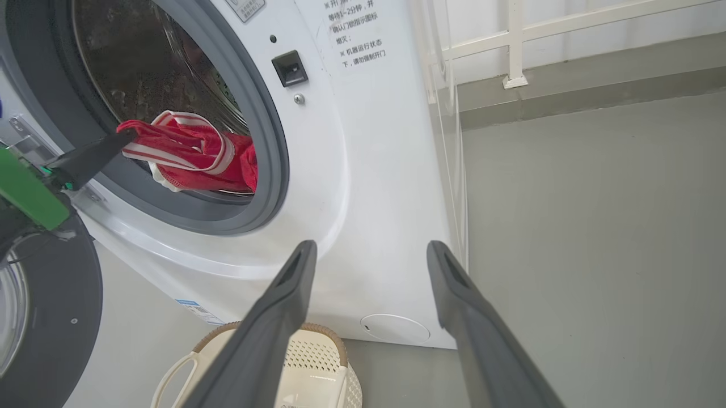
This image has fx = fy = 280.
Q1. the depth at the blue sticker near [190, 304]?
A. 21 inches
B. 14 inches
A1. A

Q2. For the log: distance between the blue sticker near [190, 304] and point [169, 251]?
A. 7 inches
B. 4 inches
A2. A

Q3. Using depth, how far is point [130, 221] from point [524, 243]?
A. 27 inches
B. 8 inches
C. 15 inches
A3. A

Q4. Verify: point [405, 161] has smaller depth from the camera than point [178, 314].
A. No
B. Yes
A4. B

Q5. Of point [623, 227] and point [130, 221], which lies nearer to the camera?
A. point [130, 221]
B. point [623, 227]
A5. A

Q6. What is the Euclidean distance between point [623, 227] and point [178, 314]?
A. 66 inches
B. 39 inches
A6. B

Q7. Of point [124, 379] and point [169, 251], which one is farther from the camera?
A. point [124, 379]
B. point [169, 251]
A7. A

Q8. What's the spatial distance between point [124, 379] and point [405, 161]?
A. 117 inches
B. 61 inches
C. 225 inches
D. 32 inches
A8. D

